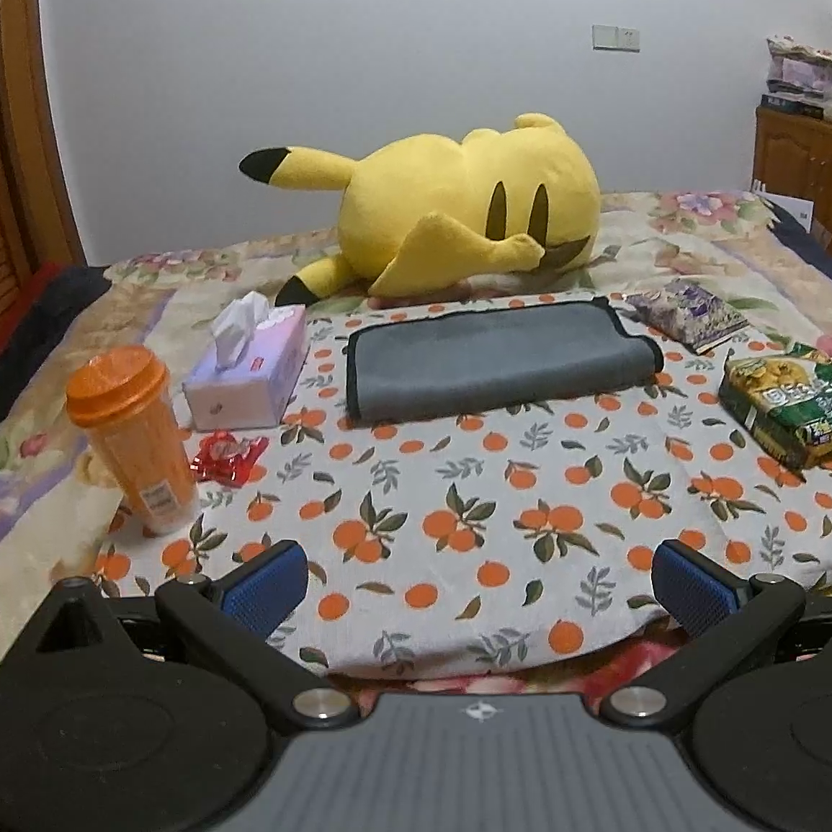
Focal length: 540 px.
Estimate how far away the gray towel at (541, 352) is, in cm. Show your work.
Physical size ~ 30.6 cm
Edges: (348, 376), (651, 340)
Size in pixels = sqrt((651 - 348)**2 + (376 - 340)**2) = 305 px
Distance from the camera = focal length * physical size / size in pixels = 540 * 30.6 / 305 = 54.2 cm
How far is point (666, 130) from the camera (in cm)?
166.5
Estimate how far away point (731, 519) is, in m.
0.365
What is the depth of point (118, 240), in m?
1.572
